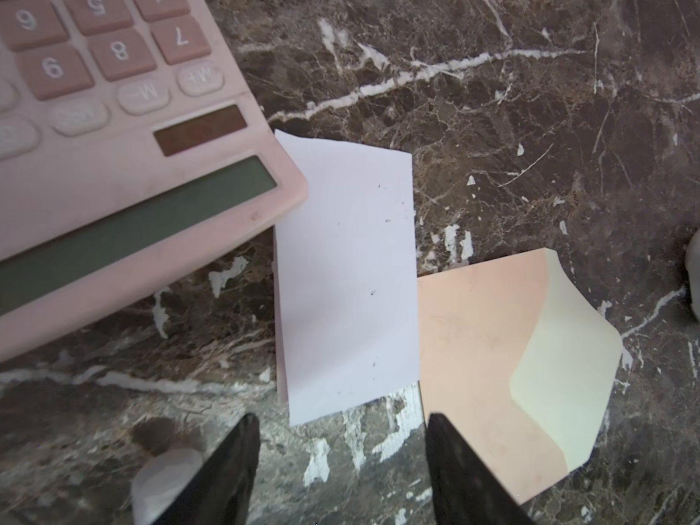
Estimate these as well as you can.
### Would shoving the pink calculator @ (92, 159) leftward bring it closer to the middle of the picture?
no

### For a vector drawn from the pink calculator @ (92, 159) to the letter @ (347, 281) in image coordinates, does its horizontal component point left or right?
right

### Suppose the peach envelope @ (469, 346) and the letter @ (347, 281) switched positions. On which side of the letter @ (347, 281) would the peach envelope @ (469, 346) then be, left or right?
left

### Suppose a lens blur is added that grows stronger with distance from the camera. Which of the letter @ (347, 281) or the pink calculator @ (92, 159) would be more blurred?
the letter

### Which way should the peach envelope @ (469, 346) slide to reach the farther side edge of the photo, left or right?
left

